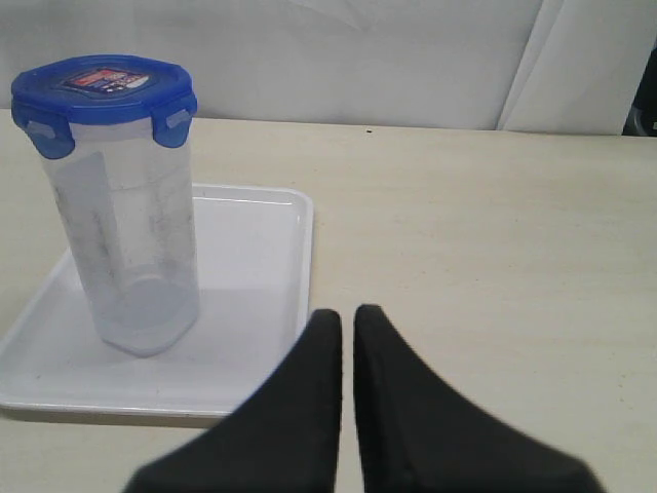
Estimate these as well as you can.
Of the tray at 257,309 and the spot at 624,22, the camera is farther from the spot at 624,22.
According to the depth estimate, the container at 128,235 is twenty-eight centimetres from the camera.
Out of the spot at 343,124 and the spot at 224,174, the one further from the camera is the spot at 343,124.
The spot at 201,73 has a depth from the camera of sixty-four centimetres.
